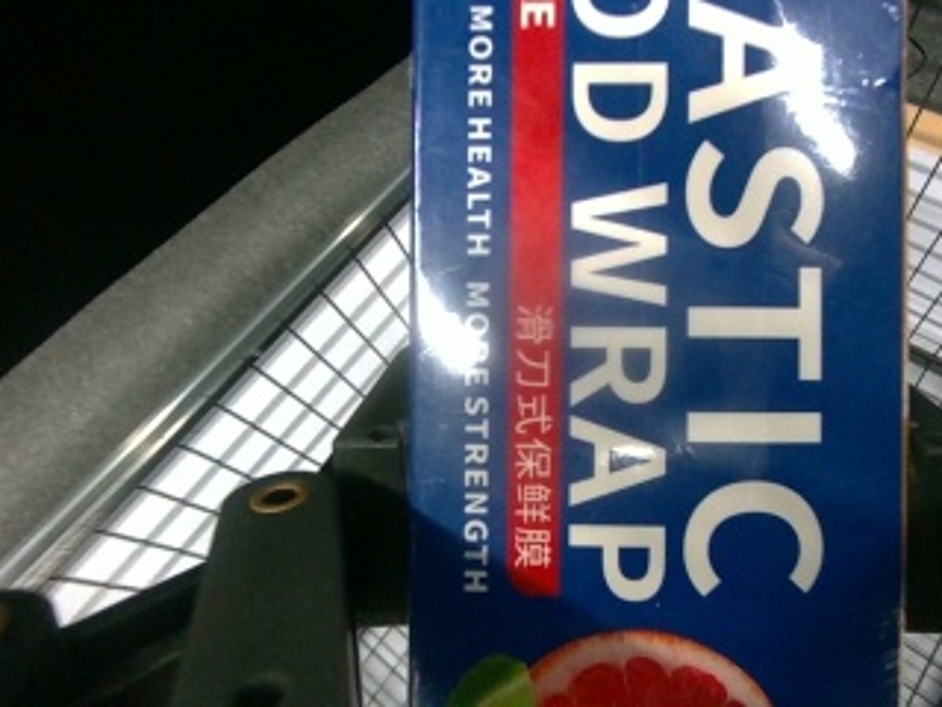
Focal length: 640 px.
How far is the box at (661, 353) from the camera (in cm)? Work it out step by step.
Physical span: about 4.9 cm
Opposite edges: (416, 353), (902, 353)
Apparent span = 902 - 416 = 486 px
Distance from the camera = focal length * physical span / apparent span = 640 * 4.9 / 486 = 6.5 cm
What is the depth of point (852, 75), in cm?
6.5
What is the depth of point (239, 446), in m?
0.321
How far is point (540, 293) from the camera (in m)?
0.064
